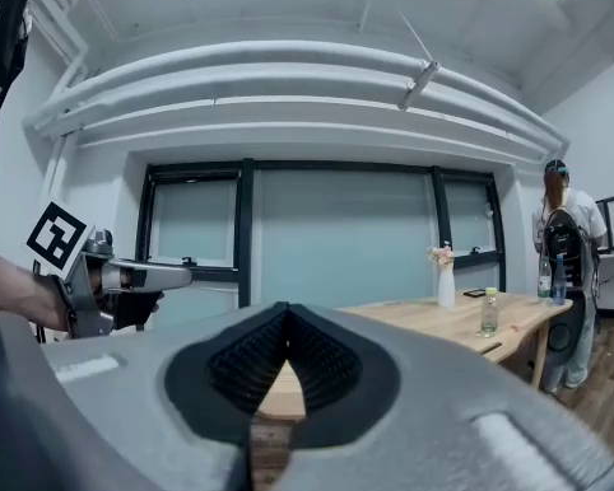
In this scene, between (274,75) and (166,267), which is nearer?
(166,267)

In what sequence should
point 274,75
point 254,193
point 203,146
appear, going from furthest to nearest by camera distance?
point 254,193 > point 203,146 > point 274,75

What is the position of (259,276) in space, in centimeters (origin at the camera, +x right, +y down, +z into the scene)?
(-38.0, 25.9, 153.5)

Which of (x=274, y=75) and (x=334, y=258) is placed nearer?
(x=274, y=75)

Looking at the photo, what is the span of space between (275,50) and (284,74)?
0.193 meters

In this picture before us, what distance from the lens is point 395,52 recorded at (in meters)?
0.734

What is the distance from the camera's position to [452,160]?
61.70 inches

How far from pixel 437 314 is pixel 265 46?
163.7cm

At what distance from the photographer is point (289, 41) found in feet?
2.124

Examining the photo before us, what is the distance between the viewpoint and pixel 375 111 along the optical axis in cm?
122.0

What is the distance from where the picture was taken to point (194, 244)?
147.3 centimetres

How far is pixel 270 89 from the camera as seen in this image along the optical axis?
934mm

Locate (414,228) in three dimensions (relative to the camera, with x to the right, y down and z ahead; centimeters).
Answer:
(102.3, -13.4, 173.6)

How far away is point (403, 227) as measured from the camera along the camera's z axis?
1721 millimetres

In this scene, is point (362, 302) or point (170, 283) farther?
point (362, 302)

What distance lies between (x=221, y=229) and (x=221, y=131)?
79.4cm

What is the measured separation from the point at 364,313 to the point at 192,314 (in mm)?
1326

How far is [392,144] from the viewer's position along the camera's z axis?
4.400 ft

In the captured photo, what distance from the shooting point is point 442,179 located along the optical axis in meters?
1.695

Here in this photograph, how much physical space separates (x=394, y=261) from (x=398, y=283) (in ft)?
0.646

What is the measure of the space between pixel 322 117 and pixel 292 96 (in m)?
0.345

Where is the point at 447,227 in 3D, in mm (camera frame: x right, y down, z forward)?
(1340, -127, 1652)

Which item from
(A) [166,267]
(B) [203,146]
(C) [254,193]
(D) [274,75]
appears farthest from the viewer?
(C) [254,193]
